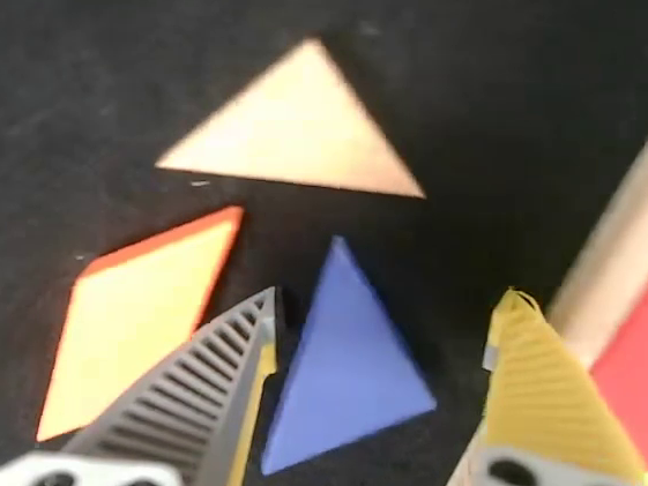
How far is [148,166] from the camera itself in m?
0.10

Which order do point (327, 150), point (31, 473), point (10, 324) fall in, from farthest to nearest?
point (10, 324) → point (327, 150) → point (31, 473)

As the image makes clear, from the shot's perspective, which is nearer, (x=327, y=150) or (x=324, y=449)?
(x=327, y=150)

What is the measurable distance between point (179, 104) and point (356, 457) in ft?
0.33

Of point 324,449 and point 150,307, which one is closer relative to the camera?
point 150,307

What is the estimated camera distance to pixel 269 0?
8.5 centimetres

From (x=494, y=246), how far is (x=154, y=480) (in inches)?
3.00

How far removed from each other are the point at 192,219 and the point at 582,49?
7.8cm

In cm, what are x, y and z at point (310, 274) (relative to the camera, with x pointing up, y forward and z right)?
(-0.7, 11.2, -0.3)

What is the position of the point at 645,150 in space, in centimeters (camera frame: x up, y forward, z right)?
(1.7, 10.0, 6.0)

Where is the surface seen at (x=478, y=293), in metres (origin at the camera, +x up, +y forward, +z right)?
(-0.011, 0.115, 0.033)

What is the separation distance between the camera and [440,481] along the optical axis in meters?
0.15

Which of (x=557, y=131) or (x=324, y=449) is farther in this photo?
(x=324, y=449)

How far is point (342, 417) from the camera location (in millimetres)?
121

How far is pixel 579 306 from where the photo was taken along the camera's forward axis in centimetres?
11.0

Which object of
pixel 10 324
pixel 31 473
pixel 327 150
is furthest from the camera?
pixel 10 324

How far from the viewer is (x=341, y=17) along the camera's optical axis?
0.284 feet

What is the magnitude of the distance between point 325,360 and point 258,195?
0.127 feet

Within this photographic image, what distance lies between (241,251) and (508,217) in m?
0.05

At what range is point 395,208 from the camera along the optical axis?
0.10m

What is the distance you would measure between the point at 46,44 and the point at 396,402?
9.9 centimetres

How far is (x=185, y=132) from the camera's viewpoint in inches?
3.77

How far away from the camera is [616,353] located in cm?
11.6
